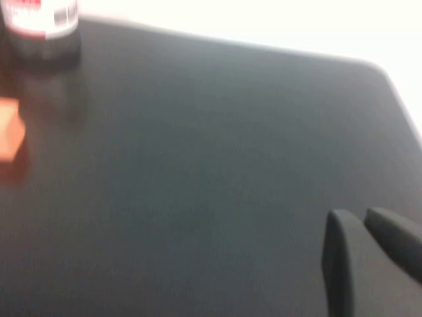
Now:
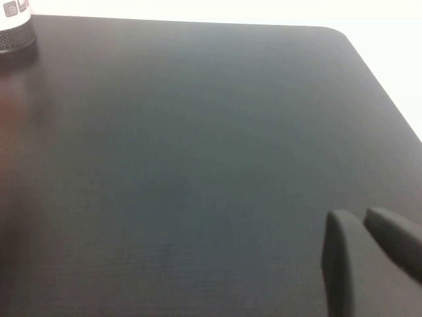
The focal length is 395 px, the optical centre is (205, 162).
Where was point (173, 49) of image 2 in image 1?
[212, 72]
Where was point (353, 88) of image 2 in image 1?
[387, 134]
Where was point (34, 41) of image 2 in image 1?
[78, 49]
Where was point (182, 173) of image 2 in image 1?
[208, 213]
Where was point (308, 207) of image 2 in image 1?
hidden
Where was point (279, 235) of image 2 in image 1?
[297, 292]
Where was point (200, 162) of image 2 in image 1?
[227, 202]
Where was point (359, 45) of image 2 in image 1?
[398, 82]
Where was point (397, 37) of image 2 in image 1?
out of view
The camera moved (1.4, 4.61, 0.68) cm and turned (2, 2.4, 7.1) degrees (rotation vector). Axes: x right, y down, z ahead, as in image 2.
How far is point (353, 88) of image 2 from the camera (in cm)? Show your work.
In image 1: (387, 134)
Lens distortion: small
Without the rotation = (387, 134) rotated by (-2, -2.4, -7.1) degrees = (363, 127)
Shift in y = 127 - 88 = 39 px
Pixels from centre = 127 - 162 = -35 px
Depth = (focal length * move down - pixels from centre * move ahead) / shift = (395 * 4.61 - (-35) * 0.68) / 39 = (1820.95 - (-23.8)) / 39 = 1844.75 / 39 = 47.3 cm
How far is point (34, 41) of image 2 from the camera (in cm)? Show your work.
In image 1: (78, 49)
Lens distortion: small
Without the rotation = (78, 49) rotated by (-2, -2.4, -7.1) degrees = (48, 80)
Shift in y = 80 - 41 = 39 px
Pixels from centre = 80 - 162 = -82 px
Depth = (focal length * move down - pixels from centre * move ahead) / shift = (395 * 4.61 - (-82) * 0.68) / 39 = (1820.95 - (-55.76)) / 39 = 1876.71 / 39 = 48.1 cm
